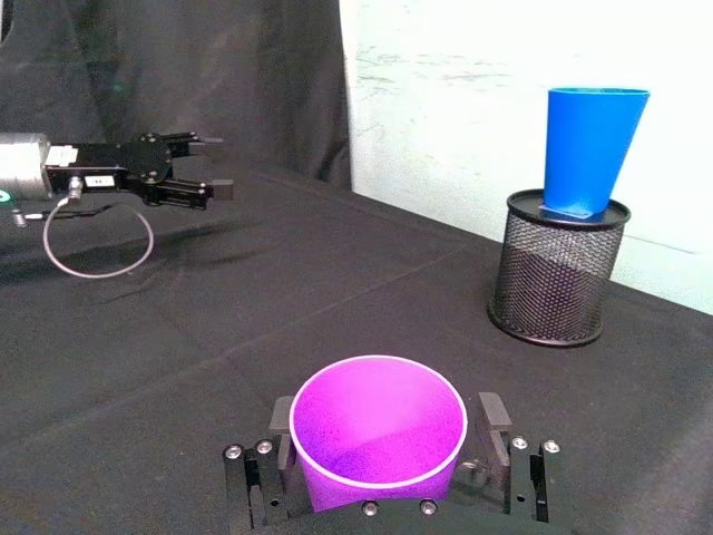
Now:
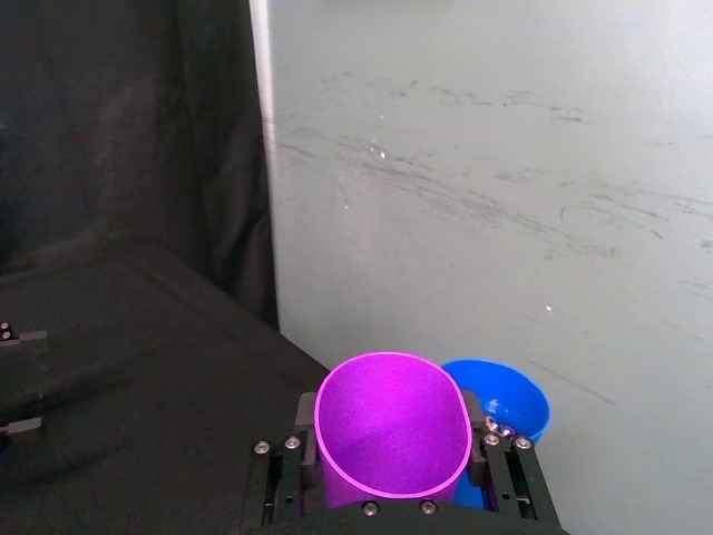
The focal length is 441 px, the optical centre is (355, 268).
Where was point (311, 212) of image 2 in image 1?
[389, 136]
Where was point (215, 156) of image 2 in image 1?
[306, 85]
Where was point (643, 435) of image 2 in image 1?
out of view
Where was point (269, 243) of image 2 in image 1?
[348, 174]
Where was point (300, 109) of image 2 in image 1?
[380, 39]
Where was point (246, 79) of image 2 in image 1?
[332, 15]
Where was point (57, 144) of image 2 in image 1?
[183, 65]
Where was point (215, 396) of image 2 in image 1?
[336, 228]
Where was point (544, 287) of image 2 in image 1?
hidden
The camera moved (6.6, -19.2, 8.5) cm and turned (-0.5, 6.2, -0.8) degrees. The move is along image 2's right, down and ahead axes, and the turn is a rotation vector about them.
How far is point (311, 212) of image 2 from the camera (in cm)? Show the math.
Match in image 1: (389, 136)
Lens distortion: small
With the camera's turn undone = (389, 136) rotated by (0.5, -6.2, 0.8) degrees = (343, 132)
Disparity in y = 132 - 212 = -80 px
Pixels from centre = 132 - 268 = -136 px
Depth = (focal length × move down - pixels from centre × move ahead) / disparity = (441 × (-19.2) - (-136) × 8.5) / (-80) = (-8467.2 - (-1156)) / (-80) = -7311.2 / (-80) = 91.4 cm
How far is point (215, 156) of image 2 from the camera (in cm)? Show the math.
Match in image 1: (306, 85)
Lens distortion: small
With the camera's turn undone = (306, 85) rotated by (0.5, -6.2, 0.8) degrees = (259, 76)
Disparity in y = 76 - 156 = -80 px
Pixels from centre = 76 - 268 = -192 px
Depth = (focal length × move down - pixels from centre × move ahead) / disparity = (441 × (-19.2) - (-192) × 8.5) / (-80) = (-8467.2 - (-1632)) / (-80) = -6835.2 / (-80) = 85.4 cm
